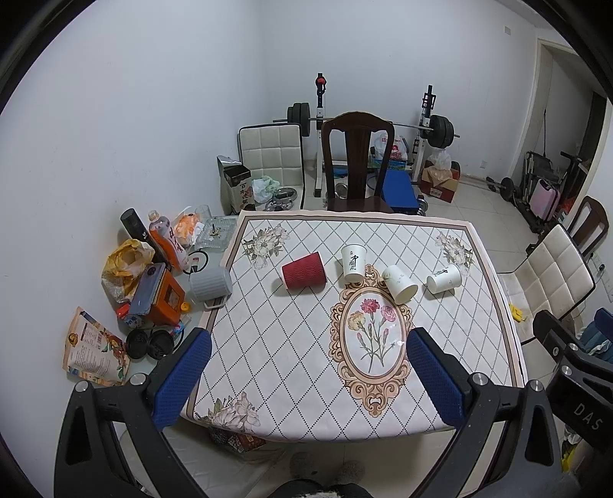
### Does the red ribbed cup at (304, 270) fit in 20cm of space side to side? (yes/no)
yes

### camera to the table at (291, 368) distance pls
49.4cm

### Please compare the dark wooden chair at (358, 161) and the grey mug at (211, 285) and say which is nearer to the camera.
the grey mug

### Please estimate how far the red ribbed cup at (304, 270) lies from the grey mug at (211, 285).
24.2cm

### I'm wondering how far the dark wooden chair at (358, 161) is from the table at (291, 368).
115.8cm

